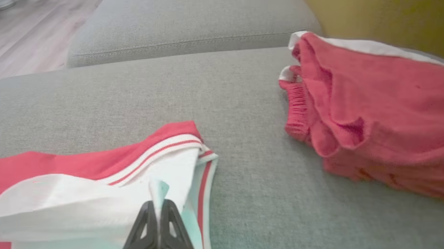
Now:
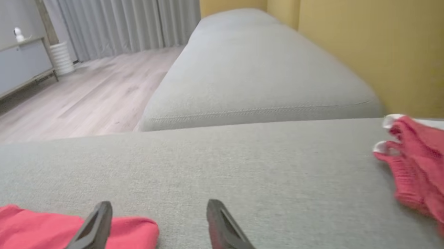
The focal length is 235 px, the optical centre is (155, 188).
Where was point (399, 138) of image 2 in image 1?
[299, 60]
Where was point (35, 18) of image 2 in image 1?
out of view
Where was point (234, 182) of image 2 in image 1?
[125, 123]
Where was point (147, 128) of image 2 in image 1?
[72, 65]
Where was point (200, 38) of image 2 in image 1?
out of view
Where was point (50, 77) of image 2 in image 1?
out of view
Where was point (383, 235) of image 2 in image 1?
[262, 173]
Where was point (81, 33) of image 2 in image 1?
out of view
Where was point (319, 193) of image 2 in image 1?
[211, 129]
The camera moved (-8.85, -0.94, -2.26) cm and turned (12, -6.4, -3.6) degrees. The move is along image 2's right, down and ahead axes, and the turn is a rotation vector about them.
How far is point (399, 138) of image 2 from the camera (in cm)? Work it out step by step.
Match in image 1: (299, 60)
Lens distortion: too large to triangulate
Depth by eye ≈ 22.0 cm
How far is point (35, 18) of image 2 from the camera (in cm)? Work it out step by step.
Match in image 1: out of view, so can't triangulate
Depth by eye ≈ 280.4 cm
